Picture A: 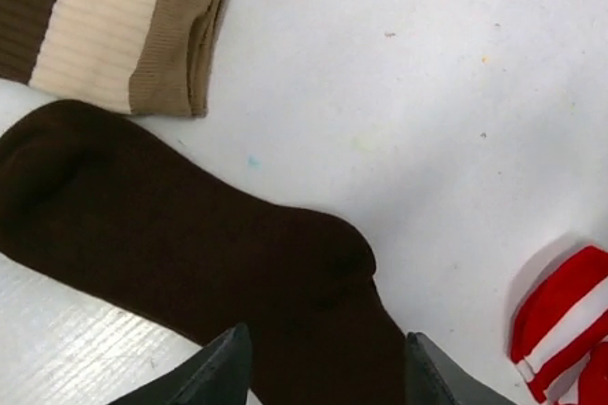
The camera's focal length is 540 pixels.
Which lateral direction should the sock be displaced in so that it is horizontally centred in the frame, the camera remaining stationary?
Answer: Right.
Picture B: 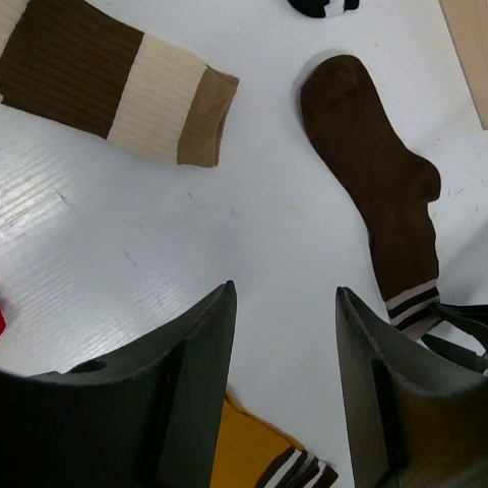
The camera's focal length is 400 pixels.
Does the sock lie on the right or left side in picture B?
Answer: Left.
